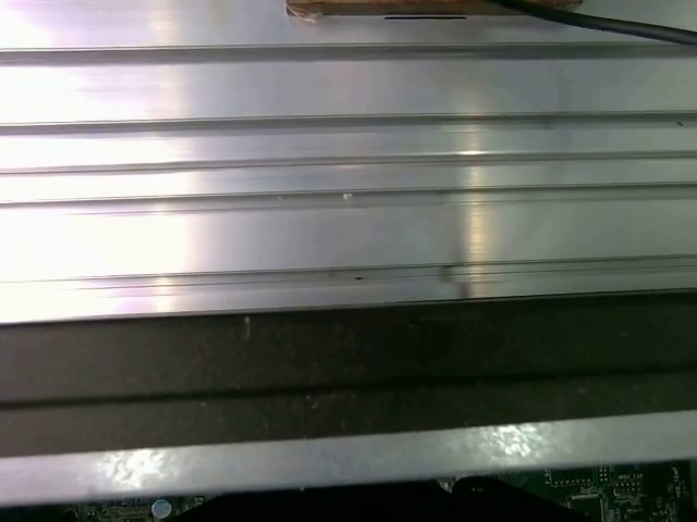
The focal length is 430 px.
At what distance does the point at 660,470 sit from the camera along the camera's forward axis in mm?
195

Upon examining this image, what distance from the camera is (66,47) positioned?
221 mm

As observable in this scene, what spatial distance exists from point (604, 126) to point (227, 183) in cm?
20.9

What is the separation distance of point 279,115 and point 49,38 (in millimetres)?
125

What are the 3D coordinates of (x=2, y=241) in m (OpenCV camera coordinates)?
(-0.179, -0.013, 0.220)

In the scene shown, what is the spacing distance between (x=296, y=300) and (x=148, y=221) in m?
0.088

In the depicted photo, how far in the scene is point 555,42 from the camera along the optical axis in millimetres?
236

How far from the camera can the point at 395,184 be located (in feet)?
0.758

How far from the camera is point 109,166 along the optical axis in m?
0.222

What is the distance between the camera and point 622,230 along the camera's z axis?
23.7 centimetres

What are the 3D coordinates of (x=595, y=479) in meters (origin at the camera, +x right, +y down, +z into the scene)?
(0.112, 0.097, 0.193)

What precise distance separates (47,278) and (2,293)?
0.025 meters

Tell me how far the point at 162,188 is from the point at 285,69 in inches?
3.57

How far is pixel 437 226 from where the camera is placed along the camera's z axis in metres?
0.232

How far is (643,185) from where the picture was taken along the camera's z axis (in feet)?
0.781

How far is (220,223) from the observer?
0.227 metres

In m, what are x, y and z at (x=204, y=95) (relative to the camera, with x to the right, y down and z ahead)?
(-0.076, -0.090, 0.225)

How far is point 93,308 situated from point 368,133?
173 millimetres
